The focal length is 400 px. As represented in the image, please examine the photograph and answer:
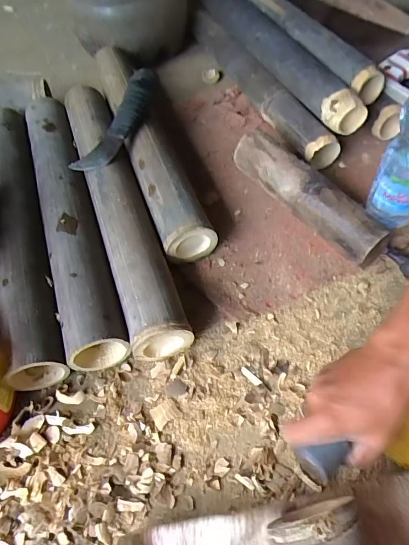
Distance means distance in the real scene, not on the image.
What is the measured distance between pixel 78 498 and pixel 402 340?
346 millimetres

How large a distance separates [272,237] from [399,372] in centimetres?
29.0

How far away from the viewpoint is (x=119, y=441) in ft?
1.45

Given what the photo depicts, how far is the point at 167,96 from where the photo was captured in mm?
773

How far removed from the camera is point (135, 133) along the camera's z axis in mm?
616

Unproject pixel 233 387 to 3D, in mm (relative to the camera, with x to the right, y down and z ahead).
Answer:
(34, 135, 465)

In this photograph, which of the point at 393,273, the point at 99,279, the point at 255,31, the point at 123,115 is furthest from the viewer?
the point at 255,31

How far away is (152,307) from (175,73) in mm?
590

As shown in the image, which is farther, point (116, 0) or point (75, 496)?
point (116, 0)

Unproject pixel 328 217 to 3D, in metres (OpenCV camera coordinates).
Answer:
(0.160, -0.071, 0.515)

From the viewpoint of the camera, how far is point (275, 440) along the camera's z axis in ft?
1.41

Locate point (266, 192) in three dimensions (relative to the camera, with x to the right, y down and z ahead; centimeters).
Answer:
(9.3, -12.1, 60.0)

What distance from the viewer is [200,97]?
791mm

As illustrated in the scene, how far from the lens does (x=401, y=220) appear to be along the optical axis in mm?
547

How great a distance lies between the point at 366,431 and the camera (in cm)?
32.7

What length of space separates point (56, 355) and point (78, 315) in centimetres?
4.9

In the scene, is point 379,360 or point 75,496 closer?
point 379,360

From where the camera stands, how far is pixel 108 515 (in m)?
0.39

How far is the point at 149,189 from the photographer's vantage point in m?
0.56

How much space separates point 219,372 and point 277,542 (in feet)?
0.65

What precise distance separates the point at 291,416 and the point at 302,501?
9.6cm

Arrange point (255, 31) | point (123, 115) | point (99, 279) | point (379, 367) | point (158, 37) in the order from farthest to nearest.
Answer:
point (158, 37), point (255, 31), point (123, 115), point (99, 279), point (379, 367)
